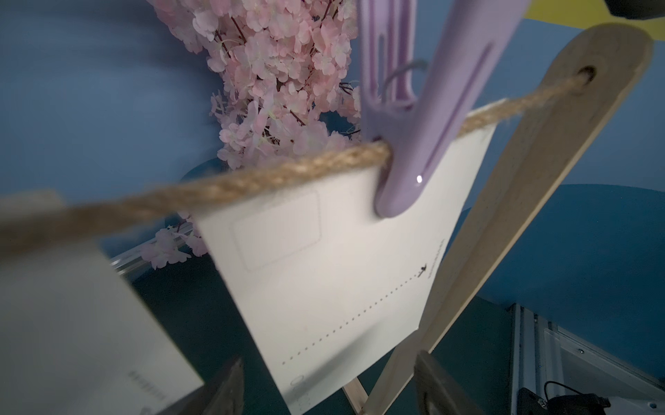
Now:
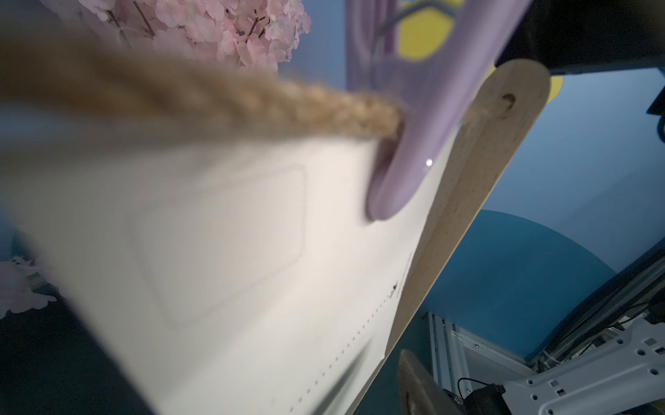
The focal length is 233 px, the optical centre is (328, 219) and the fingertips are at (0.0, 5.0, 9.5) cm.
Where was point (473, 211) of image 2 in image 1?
[537, 198]
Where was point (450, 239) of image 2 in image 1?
[510, 227]
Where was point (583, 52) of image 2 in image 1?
out of view
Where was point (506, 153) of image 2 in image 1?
[581, 134]
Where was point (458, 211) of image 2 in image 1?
[520, 198]
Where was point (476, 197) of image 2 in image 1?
[541, 185]
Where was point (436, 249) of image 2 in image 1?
[493, 237]
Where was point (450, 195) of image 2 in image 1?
[512, 181]
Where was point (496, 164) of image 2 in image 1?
[568, 148]
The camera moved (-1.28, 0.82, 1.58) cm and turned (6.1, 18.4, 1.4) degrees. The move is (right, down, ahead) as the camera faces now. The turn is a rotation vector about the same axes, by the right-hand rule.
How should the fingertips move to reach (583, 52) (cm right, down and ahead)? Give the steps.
Match in image 1: out of view, so can't triangulate
Depth by eye ~ 9.7 cm
Right of the camera ~ 10.5 cm
Down from the camera ~ -6.6 cm
From the fingertips = (right, down, depth) - fingertips = (10.5, -6.6, 9.7) - (0.0, 5.0, 9.5) = (10.5, -11.6, 0.2) cm
Would closing now pinch that exact spot? no
